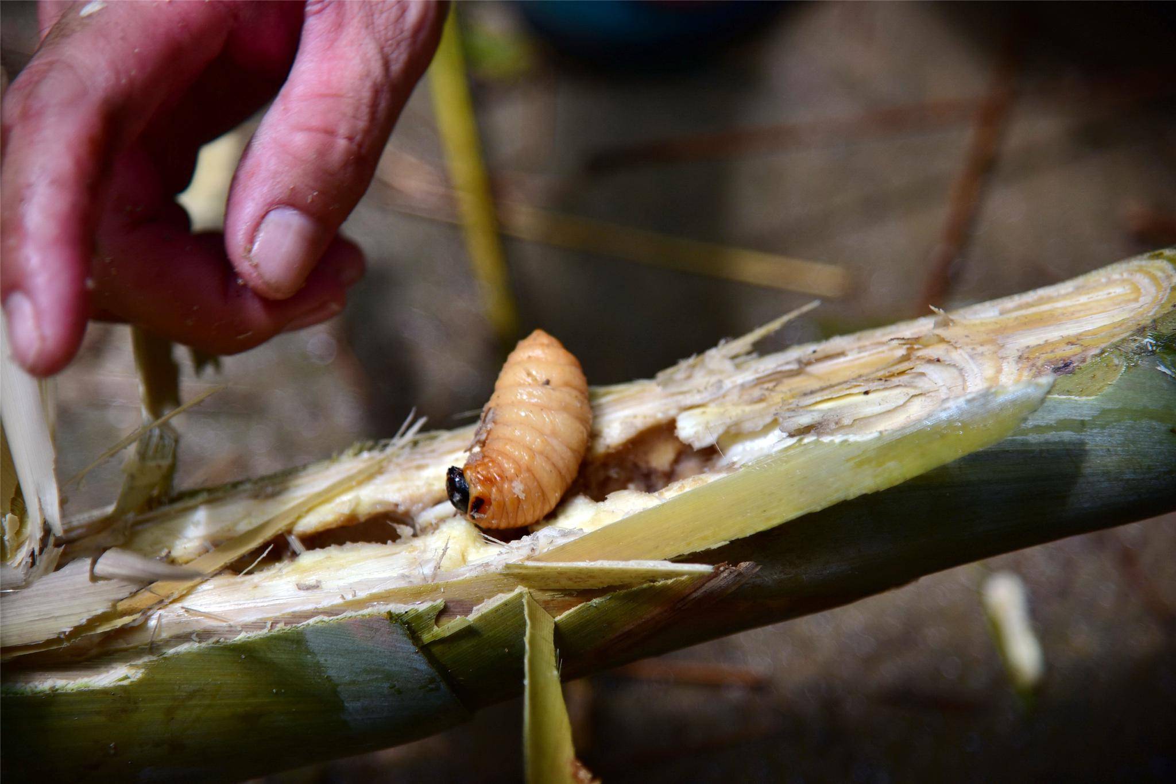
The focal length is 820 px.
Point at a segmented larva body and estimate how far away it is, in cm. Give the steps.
Pixel: (526, 437)
Edges: (488, 526), (561, 343)
Span in pixels = √((561 - 488)² + (526 - 343)²) = 197 px
Real span ≈ 3.3 cm
Distance = focal length × real span / span in pixels = 820 × 3.3 / 197 = 13.7 cm
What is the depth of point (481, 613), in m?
0.124
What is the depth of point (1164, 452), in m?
0.122
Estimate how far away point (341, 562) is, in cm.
14.0
